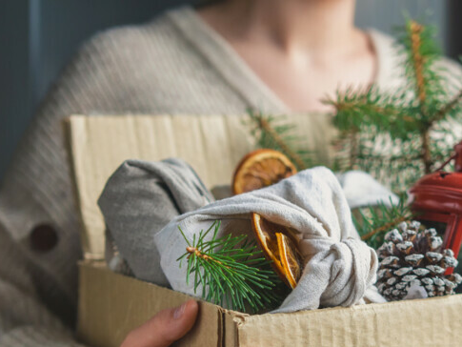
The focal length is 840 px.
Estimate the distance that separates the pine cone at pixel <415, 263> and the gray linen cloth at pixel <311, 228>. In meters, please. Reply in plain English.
Roughly 0.084 m in a straight line.
